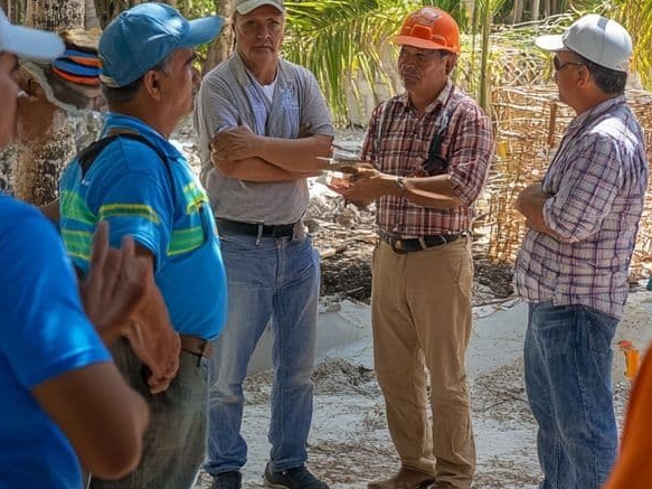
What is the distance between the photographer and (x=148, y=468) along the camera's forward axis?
10.8 ft

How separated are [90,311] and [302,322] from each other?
344 centimetres

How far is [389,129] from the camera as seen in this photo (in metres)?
5.57

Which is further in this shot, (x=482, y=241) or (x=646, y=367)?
(x=482, y=241)

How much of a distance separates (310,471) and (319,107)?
1.61 metres

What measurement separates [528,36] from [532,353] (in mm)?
6295

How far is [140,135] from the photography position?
10.8ft

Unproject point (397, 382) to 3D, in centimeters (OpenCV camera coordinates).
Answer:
(30, 58, 564)

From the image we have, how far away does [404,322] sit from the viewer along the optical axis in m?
5.59

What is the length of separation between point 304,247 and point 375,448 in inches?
50.1

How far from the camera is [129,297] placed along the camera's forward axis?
2249mm

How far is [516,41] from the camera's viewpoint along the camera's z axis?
431 inches

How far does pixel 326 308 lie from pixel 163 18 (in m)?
4.75

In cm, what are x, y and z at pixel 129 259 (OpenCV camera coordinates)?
(-33, 2, 228)

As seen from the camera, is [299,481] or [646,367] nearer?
[646,367]

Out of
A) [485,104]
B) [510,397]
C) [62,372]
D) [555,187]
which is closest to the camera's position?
[62,372]

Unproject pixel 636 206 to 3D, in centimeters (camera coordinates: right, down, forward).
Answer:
(112, -14, 478)

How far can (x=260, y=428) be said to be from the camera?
6588mm

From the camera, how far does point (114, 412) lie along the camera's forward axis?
1.99 meters

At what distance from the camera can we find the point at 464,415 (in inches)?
218

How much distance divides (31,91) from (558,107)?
5881 mm

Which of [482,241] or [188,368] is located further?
[482,241]

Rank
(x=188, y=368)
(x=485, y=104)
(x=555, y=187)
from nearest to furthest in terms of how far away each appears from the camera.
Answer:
(x=188, y=368) → (x=555, y=187) → (x=485, y=104)
